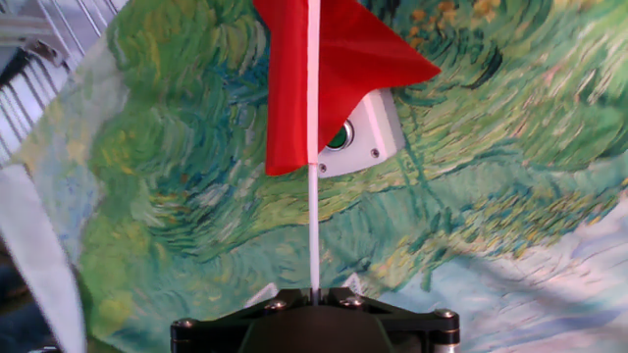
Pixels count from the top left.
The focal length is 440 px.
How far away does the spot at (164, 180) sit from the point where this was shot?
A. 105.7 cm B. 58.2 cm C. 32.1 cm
B
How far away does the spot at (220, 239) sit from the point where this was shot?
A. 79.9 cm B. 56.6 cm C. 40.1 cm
B
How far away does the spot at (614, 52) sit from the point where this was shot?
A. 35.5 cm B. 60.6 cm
A
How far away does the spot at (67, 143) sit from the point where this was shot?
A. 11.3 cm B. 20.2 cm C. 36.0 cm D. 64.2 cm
D
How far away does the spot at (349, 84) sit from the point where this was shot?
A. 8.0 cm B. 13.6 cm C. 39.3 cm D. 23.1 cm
C
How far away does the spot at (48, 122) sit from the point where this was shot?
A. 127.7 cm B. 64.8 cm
B
